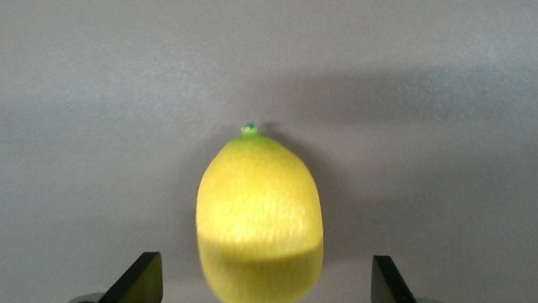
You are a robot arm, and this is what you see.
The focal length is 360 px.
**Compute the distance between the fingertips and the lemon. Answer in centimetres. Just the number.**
3.1

